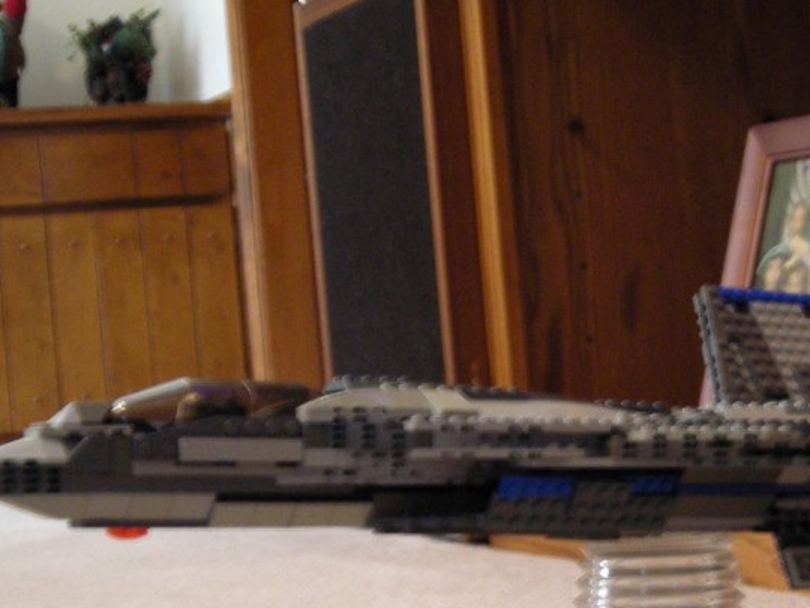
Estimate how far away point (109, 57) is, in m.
4.42
